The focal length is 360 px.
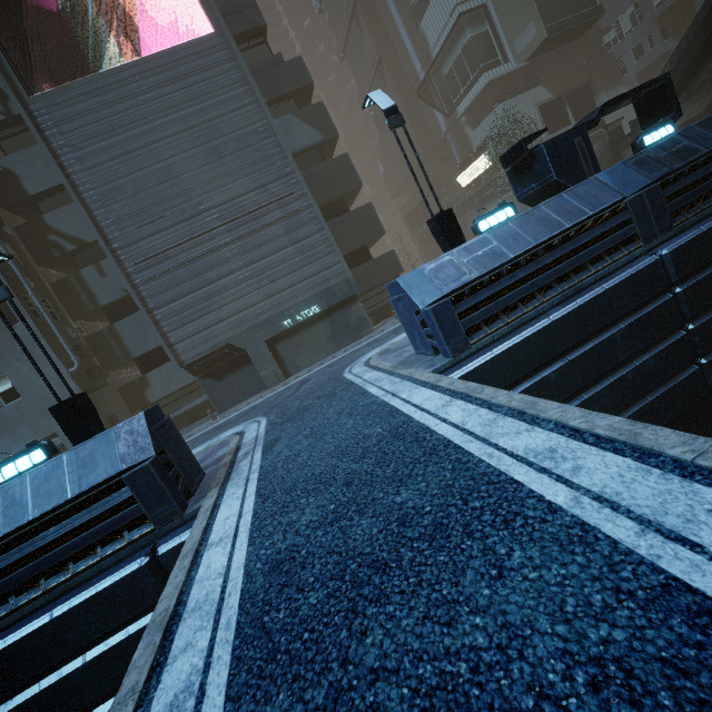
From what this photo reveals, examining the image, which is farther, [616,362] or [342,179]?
[342,179]

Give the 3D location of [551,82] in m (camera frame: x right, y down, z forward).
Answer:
(15.81, -22.12, 28.83)

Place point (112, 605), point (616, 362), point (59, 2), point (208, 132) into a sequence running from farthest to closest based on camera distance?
point (59, 2)
point (208, 132)
point (616, 362)
point (112, 605)

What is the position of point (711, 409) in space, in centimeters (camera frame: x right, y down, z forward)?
(880, 134, 881)

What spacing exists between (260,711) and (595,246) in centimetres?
968

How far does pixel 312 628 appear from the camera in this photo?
2730 mm

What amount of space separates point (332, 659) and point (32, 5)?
47.1 meters

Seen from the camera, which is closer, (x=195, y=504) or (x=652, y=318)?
(x=195, y=504)

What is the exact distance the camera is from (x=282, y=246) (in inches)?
667

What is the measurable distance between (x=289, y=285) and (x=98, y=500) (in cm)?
1235

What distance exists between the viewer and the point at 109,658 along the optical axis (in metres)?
5.99

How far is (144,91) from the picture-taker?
15.4m

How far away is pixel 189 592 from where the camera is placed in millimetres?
4086

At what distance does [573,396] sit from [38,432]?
21.6m

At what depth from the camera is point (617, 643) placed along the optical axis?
1744mm

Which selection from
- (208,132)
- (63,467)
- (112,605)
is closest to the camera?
(112,605)

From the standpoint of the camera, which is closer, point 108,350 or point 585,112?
point 108,350

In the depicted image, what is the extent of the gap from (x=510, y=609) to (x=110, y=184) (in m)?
19.6

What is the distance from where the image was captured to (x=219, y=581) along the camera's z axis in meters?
3.94

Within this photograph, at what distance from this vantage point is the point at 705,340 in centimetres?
837

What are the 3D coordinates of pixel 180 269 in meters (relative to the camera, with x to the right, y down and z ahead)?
(-7.91, -3.89, 16.08)

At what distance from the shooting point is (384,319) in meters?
21.2

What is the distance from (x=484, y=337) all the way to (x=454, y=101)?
34.3 metres
